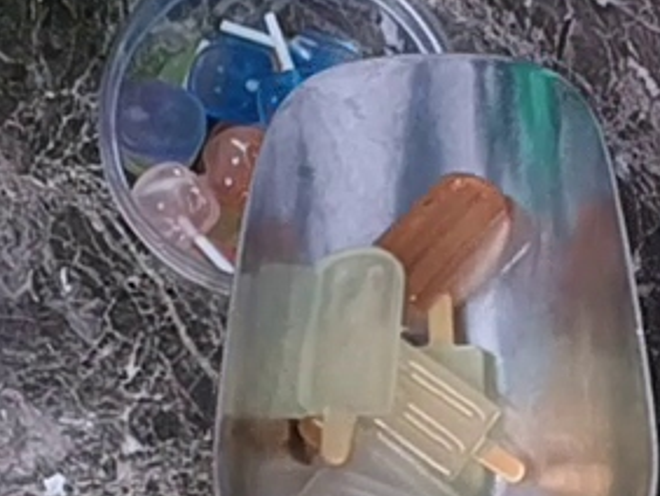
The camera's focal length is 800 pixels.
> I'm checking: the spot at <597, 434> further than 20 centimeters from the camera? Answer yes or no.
no
